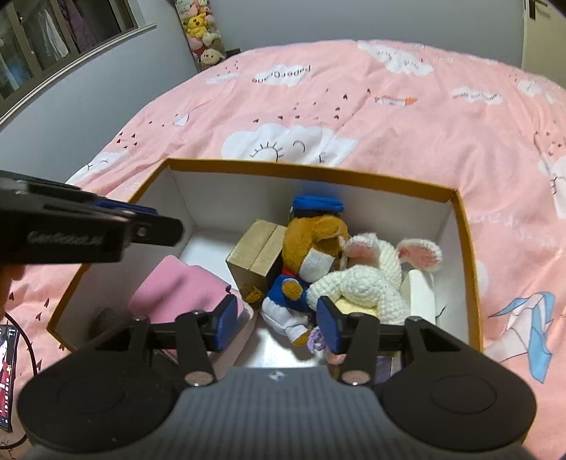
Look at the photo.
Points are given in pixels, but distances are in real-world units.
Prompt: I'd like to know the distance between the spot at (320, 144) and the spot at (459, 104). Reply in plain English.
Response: About 0.375 meters apart.

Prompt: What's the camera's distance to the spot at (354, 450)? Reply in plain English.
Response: Around 0.032 meters.

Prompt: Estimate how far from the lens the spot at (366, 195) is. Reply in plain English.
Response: The spot at (366, 195) sits about 0.227 meters away.

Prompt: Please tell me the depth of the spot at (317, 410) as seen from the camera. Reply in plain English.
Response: 0.043 meters or so.

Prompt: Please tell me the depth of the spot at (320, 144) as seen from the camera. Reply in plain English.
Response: 0.410 meters, roughly.

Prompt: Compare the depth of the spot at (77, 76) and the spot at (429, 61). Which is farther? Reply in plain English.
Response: It would be the spot at (77, 76).

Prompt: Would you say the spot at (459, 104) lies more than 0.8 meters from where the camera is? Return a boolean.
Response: False

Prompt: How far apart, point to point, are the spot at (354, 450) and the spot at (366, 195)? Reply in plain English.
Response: I'd say 0.215 meters.

